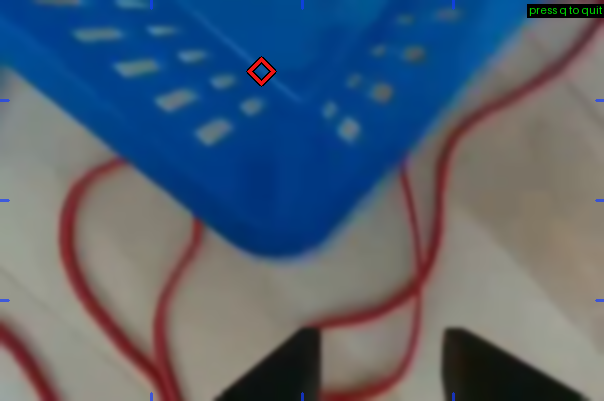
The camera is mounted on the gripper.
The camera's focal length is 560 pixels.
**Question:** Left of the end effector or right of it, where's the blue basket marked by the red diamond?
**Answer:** left

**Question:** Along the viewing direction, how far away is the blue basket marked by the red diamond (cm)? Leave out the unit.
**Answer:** 11.6

